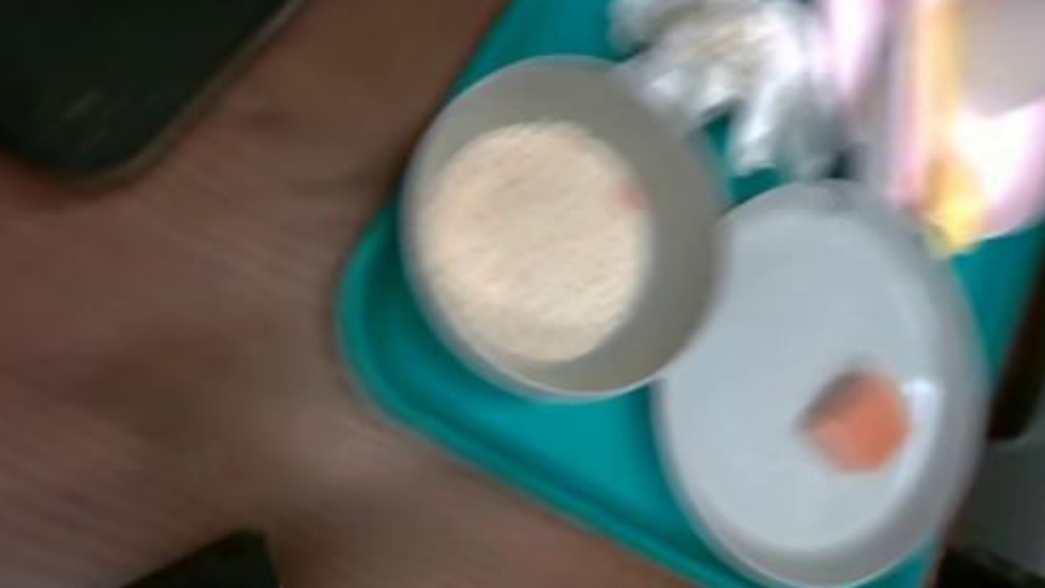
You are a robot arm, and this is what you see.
[request] Taking the orange food cube at (858, 422) as the reference point, is the small grey bowl at (687, 257) to the right or to the left in the picture?
[reply] Left.
[request] In terms of width, is the orange food cube at (858, 422) smaller than 7.5 centimetres?
[reply] Yes.
[request] As the frame is displayed, does the orange food cube at (858, 422) sit down or up from the light grey plate at (776, 321)?
[reply] Down.
[request] With respect to the small grey bowl at (687, 257), what is the relative position of the light grey plate at (776, 321) along the camera's left/right, up/down and forward/back axes?
[reply] 4.7 centimetres right, then 2.6 centimetres down, then 4.4 centimetres forward.
